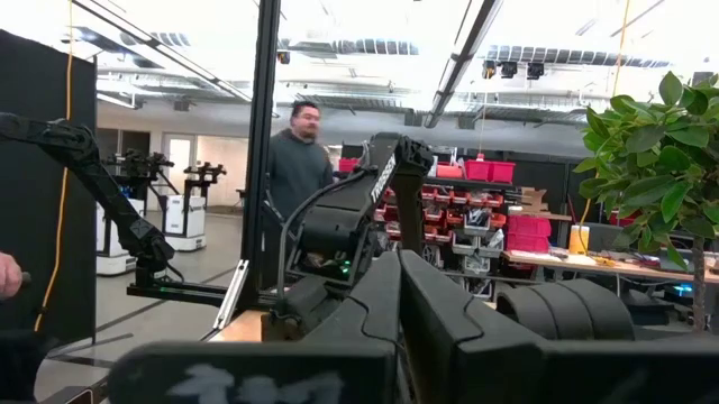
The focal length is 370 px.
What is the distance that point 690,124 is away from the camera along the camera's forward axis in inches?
12.95

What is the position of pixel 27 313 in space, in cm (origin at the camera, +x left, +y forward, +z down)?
(163.1, 175.9, 53.9)

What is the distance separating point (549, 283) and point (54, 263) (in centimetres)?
235.8

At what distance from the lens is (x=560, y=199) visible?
12.511 ft

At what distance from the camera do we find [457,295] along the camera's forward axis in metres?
0.074

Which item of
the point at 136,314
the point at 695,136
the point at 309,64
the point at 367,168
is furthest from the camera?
the point at 309,64

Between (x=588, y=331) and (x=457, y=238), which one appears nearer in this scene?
(x=588, y=331)

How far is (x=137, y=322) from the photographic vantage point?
7.915ft

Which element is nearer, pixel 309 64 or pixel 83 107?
pixel 83 107

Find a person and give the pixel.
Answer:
[299, 163]

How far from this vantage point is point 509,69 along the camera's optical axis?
12.253 feet

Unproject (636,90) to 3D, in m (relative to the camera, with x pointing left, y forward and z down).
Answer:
(-2.675, 3.496, -1.101)

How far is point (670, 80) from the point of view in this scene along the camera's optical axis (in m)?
0.352

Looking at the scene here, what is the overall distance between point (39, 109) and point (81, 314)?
3.611 ft

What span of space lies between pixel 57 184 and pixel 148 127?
9.659 feet

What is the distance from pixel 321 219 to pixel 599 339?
0.256m

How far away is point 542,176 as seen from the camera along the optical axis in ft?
12.583

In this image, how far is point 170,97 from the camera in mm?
4469
